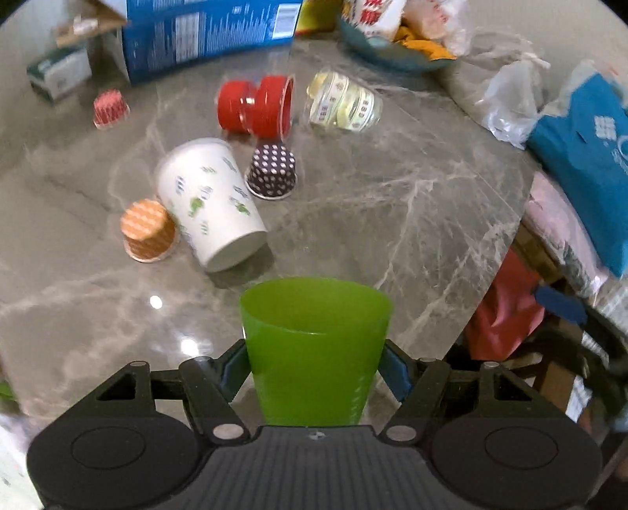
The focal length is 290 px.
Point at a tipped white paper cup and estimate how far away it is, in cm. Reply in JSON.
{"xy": [212, 204], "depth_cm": 17.9}
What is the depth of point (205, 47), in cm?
32.4
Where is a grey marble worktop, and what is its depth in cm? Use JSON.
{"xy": [392, 204], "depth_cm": 29.2}
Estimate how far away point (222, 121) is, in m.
0.256
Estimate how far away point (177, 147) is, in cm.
26.3
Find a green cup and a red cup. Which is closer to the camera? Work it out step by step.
Green cup: at (314, 353), depth ≈ 10.4 cm
Red cup: at (259, 106), depth ≈ 23.7 cm
Comparison: 10.4 < 23.7
Closer to the camera: green cup
